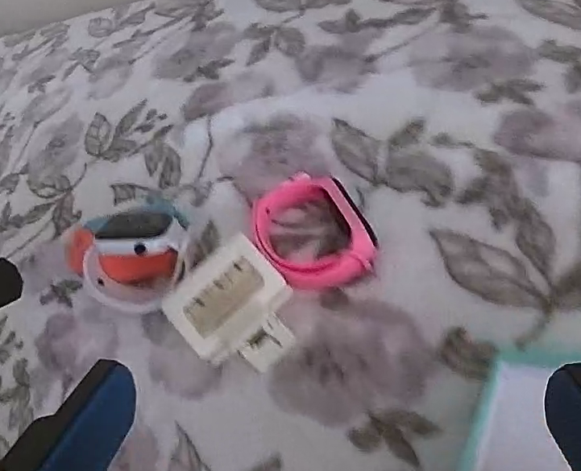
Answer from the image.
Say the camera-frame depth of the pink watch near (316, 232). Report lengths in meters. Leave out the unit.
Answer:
0.244
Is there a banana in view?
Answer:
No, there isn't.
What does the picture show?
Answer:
A few small items, including a bright pink band with a dark face and a boxy white plastic piece, lie on floral fabric between dark gripper tips.
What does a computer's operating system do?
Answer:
Manages hardware and runs programs.
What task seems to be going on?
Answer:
Possibly picking up or sorting small items.
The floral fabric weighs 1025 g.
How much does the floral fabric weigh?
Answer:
The floral fabric weighs 1025 g.
